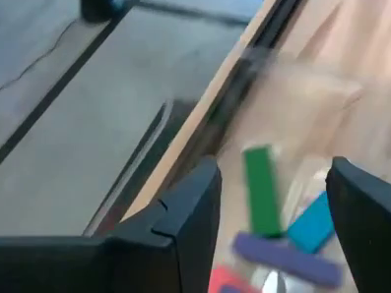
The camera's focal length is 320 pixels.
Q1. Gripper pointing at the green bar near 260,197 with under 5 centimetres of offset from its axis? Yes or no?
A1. no

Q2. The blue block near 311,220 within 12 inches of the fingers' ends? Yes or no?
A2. yes

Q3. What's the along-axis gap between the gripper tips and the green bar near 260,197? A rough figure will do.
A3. Roughly 12 centimetres.

